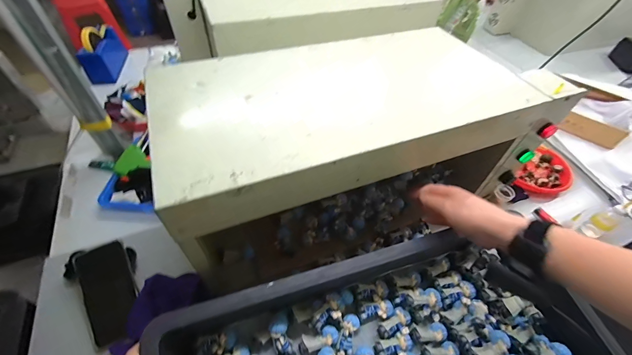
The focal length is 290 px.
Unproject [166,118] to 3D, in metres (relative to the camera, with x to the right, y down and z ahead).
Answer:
(-0.192, -0.075, 0.370)

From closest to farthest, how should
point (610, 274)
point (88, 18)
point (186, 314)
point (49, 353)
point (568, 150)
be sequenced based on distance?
1. point (610, 274)
2. point (186, 314)
3. point (49, 353)
4. point (568, 150)
5. point (88, 18)

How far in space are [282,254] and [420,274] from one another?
24.9cm

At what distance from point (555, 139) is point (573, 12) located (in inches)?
28.16

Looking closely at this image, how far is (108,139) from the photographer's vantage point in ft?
2.15

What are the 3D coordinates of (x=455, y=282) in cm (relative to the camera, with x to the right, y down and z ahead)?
(24.3, 18.3, 50.1)

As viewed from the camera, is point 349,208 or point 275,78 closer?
point 275,78

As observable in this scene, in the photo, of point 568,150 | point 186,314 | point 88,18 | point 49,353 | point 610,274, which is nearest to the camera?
point 610,274

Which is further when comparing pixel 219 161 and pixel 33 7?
pixel 33 7

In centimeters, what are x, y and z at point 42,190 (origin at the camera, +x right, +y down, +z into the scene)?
(-66.4, 3.2, 69.9)

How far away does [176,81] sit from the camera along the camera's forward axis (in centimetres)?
43.6

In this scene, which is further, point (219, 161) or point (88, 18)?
point (88, 18)

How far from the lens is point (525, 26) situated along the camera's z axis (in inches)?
48.84

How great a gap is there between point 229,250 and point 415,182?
1.382 feet

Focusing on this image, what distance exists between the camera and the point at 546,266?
315 mm

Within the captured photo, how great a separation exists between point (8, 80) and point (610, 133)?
1.59 metres

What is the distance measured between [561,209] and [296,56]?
68.6 cm

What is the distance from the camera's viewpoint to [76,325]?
487 millimetres

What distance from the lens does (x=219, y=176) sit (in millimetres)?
321

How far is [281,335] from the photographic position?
1.356 ft

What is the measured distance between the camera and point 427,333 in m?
0.46

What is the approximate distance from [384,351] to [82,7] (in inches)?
102.43

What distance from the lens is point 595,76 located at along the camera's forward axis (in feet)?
3.70
